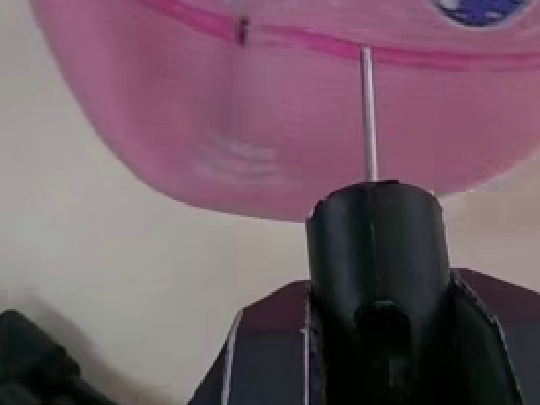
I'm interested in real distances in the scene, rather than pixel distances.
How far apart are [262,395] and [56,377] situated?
0.20 meters

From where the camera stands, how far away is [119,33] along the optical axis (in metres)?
0.22

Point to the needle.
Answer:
(369, 121)

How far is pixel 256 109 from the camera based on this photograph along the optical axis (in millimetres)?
203

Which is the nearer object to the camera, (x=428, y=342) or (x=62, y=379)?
(x=428, y=342)

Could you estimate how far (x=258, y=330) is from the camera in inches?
3.29

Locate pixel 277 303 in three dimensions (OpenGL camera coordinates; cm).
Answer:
(0.1, -1.2, -9.2)

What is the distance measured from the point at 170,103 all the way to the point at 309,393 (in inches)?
5.81

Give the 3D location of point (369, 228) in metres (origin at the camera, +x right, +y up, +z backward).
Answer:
(0.012, -0.003, -0.093)

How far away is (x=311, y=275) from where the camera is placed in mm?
98

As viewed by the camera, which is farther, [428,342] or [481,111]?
[481,111]

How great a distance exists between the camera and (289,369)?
0.08 metres

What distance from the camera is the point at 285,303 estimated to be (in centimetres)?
9.2

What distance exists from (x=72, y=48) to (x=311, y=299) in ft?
0.47

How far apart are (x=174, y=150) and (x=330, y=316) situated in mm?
122

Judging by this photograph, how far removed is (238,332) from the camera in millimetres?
83

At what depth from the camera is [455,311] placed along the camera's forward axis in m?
0.09
